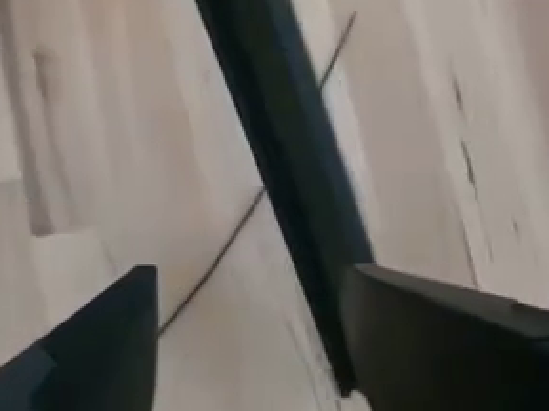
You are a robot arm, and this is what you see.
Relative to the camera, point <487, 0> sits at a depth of 0.358 meters.
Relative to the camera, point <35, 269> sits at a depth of 0.293 meters.
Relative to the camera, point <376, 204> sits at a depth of 0.333 meters.
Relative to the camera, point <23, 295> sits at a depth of 0.291 meters.
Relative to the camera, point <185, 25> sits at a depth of 0.320 meters.
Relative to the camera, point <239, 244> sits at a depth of 0.316 meters.
